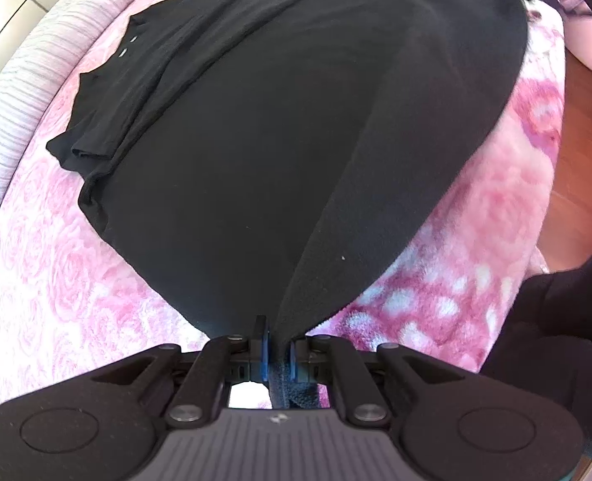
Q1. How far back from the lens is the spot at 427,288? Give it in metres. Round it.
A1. around 0.18m

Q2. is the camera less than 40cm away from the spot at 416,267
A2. yep

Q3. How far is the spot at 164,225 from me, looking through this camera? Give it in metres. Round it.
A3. around 0.27m

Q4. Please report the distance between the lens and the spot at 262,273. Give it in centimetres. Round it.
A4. around 23cm

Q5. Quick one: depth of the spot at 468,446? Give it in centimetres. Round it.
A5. around 5cm

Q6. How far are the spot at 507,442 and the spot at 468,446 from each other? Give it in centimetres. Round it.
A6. around 1cm

